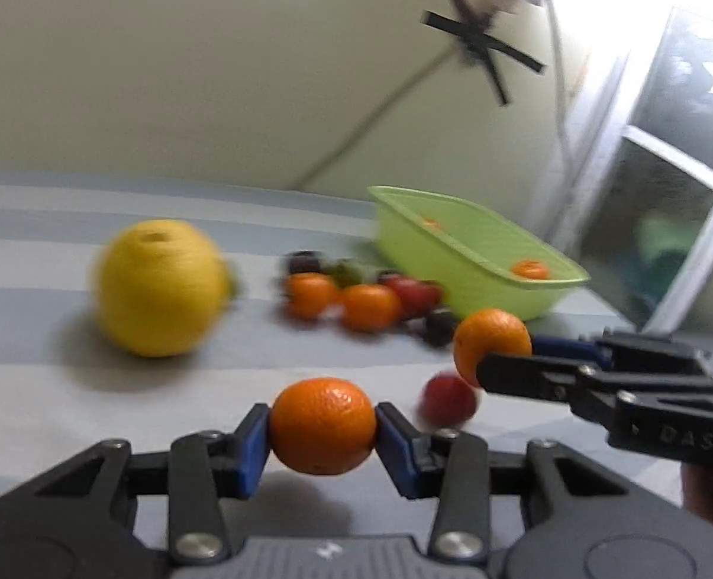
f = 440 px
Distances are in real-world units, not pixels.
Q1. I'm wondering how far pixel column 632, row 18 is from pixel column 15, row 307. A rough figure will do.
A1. I get 0.91 m.

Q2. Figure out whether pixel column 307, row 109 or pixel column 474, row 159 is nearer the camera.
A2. That's pixel column 307, row 109.

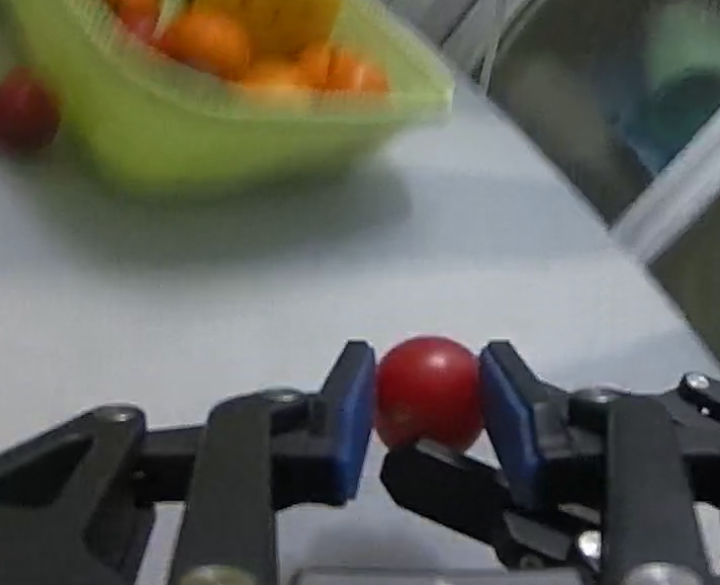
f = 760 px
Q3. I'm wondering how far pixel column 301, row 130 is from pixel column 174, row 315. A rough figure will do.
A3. I get 0.07 m.

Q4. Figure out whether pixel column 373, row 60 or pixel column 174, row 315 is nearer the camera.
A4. That's pixel column 174, row 315.

